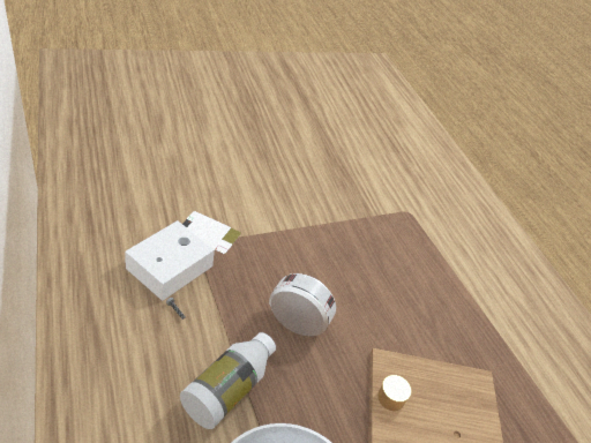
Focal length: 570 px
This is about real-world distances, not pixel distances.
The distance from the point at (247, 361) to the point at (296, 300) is 104 mm.
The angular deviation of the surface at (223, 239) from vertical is 90 degrees.
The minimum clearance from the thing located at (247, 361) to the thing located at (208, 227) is 170 mm.
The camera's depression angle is 43 degrees.
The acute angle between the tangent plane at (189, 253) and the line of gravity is 90 degrees.
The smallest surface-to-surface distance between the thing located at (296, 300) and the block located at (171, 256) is 109 mm.
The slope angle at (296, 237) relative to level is 0 degrees.
